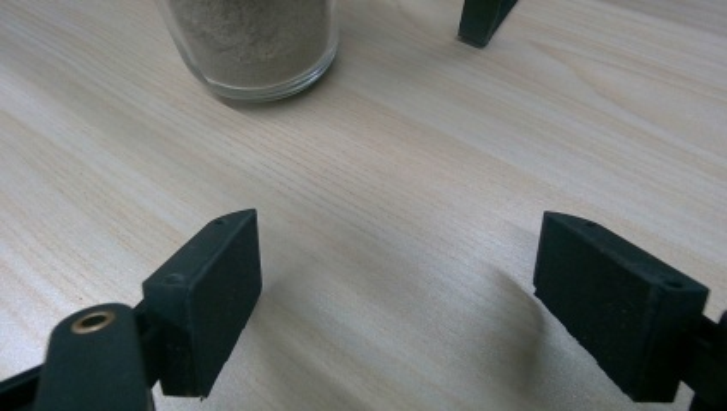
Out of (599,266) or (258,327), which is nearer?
(599,266)

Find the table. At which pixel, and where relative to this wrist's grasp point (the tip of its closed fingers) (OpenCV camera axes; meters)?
(408, 148), offset (0.011, -0.031, 0.048)

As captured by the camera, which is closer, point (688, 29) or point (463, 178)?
point (463, 178)

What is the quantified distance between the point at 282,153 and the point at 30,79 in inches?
5.63

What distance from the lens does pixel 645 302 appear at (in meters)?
0.067

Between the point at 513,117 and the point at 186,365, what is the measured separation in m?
0.160

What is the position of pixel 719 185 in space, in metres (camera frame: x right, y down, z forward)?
(0.141, -0.008, 0.147)

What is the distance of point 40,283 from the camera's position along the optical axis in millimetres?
131

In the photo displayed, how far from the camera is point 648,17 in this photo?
0.202m

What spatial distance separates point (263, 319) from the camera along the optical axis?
12.4 cm

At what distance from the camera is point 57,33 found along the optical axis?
208mm

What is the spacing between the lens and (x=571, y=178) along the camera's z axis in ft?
0.495

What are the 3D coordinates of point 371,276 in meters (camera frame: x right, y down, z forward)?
(0.003, 0.025, 0.131)

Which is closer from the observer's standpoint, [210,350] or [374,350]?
[210,350]

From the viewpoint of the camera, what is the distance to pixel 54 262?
0.135 metres

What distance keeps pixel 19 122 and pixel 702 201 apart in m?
0.294

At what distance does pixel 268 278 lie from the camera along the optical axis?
0.431 feet

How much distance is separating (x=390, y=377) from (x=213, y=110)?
13.9cm
